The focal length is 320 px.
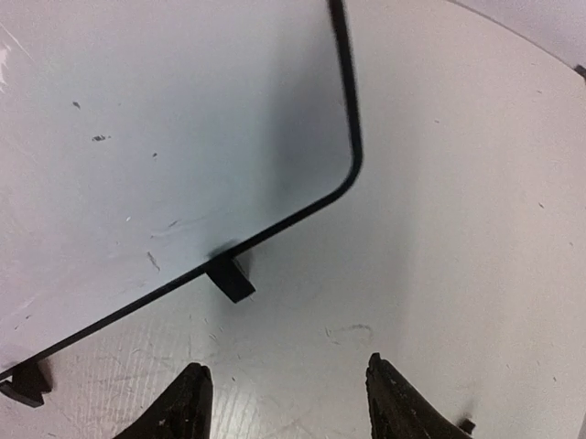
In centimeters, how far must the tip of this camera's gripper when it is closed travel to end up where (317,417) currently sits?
9.0

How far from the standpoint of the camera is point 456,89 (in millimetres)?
211

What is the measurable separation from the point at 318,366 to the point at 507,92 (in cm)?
26.9

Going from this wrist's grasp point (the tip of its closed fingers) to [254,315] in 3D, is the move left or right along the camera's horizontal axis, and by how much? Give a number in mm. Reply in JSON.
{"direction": "left", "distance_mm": 20}

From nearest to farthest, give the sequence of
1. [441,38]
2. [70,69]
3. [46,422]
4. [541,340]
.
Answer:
[46,422] < [541,340] < [70,69] < [441,38]

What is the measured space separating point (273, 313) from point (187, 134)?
0.122 m

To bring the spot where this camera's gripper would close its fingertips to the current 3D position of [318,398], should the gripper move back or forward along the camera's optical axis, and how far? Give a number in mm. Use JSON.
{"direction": "forward", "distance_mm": 66}

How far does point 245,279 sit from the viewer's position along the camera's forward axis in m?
0.173

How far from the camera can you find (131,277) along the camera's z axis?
16.9cm

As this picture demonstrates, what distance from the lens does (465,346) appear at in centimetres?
16.9

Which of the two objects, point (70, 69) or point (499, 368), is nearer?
point (499, 368)

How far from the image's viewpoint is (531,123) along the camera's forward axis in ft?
0.691

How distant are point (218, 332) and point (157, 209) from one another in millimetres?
80

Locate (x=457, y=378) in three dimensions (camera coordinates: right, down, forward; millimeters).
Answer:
(109, 101, 164)

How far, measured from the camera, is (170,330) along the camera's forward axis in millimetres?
164

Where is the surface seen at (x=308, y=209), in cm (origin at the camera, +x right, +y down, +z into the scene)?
(1.3, -0.6, 18.3)

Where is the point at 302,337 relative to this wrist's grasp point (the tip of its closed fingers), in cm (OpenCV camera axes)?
(0.7, 1.4, 7.3)

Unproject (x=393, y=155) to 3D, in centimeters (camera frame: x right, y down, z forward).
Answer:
(6.9, -4.3, 19.4)

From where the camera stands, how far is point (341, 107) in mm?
200

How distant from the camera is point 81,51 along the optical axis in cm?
20.5

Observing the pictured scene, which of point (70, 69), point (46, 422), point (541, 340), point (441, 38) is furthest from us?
point (441, 38)

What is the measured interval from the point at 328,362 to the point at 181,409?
0.114m

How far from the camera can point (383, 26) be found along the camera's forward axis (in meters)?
0.221

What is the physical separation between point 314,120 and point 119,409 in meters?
0.222

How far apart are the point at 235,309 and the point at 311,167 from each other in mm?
94

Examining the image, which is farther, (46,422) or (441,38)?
(441,38)

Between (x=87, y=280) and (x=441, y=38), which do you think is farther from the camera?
(x=441, y=38)
